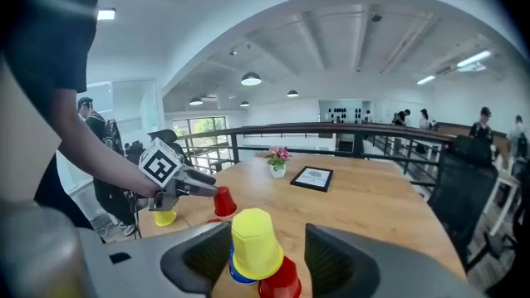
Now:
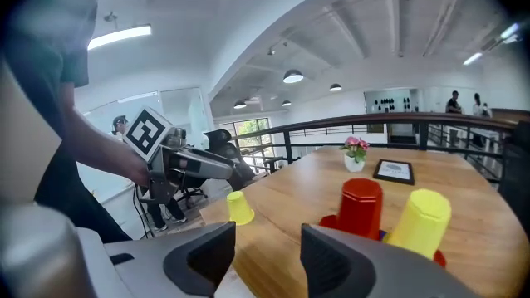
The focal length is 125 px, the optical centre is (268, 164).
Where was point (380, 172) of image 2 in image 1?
[299, 178]
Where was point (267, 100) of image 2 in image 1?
[225, 99]
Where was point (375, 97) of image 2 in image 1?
[330, 106]
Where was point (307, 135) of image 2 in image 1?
[264, 137]
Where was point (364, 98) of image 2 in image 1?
[319, 105]
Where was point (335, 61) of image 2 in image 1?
[295, 68]
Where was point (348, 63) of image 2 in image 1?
[308, 72]
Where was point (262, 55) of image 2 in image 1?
[223, 54]
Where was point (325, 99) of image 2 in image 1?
[282, 103]
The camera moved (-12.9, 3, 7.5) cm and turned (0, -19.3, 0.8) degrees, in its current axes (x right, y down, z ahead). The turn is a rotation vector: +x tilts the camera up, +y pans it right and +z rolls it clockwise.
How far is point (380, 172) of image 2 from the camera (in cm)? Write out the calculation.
Same point in image 1: (299, 178)
Lens distortion: too large to triangulate
Estimated depth ≈ 39.3 cm
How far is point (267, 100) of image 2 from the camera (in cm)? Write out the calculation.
Same point in image 1: (225, 99)
Lens distortion: too large to triangulate
Estimated depth ≈ 589.7 cm
